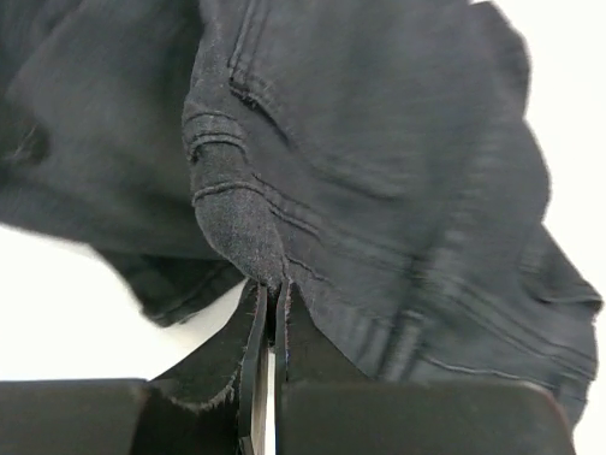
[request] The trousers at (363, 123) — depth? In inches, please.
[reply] 10.9
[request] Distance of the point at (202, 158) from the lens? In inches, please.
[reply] 7.3
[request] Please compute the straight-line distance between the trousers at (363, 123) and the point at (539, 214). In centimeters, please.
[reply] 12.8
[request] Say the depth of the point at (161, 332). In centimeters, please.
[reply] 27.3
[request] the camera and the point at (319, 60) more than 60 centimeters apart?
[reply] No
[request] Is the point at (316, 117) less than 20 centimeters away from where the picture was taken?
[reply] No
